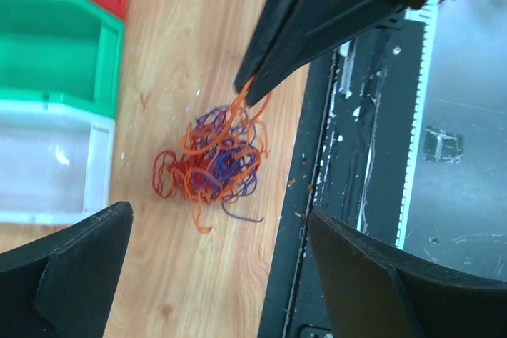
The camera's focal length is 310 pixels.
<question>If a grasp were aimed at the exact centre of this view, on which side of the green bin seen at 26,50 would the gripper close, right or left?</question>
<answer>Right.</answer>
<question>If this photo were rotated 180 degrees, would the white bin seen at 11,157 end up right of centre?</question>
<answer>Yes.</answer>
<question>Pushing the green bin seen at 26,50 from its right side in the image, would it travel toward the middle or the edge of the photo?</question>
<answer>The edge.</answer>
